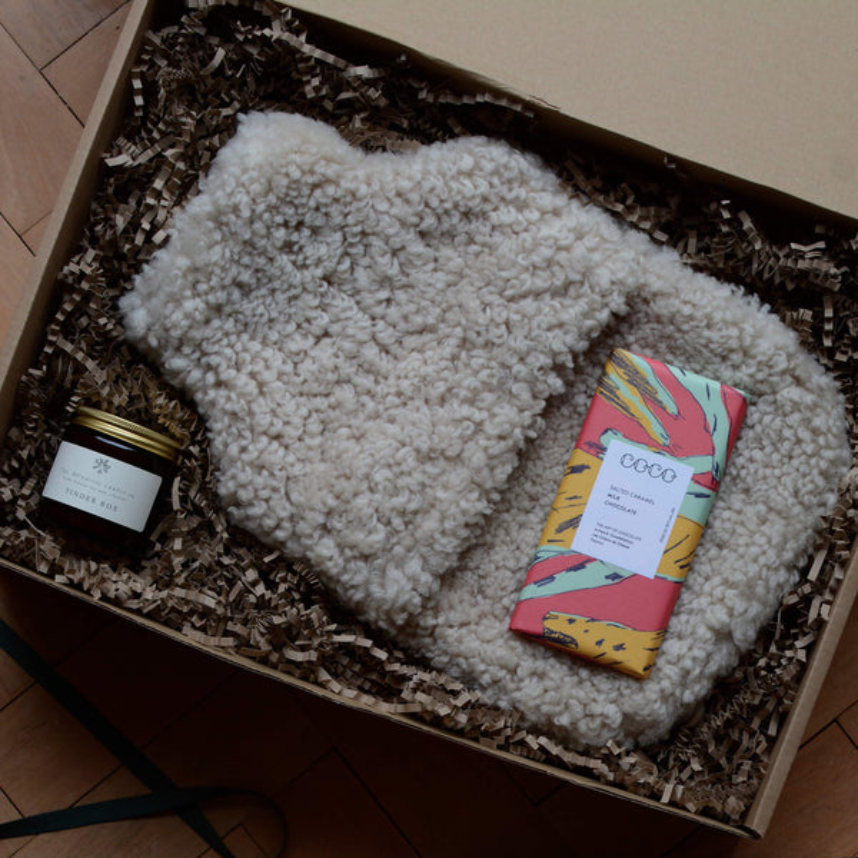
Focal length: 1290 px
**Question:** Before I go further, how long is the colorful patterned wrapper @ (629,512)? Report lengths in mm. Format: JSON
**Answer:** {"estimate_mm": 160}

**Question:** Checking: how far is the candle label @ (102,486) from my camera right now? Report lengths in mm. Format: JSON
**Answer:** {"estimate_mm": 640}

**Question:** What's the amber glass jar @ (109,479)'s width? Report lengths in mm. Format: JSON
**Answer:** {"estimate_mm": 62}

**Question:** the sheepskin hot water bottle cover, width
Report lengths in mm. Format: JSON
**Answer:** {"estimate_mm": 244}

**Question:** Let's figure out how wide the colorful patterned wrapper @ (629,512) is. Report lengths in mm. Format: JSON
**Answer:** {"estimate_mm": 77}

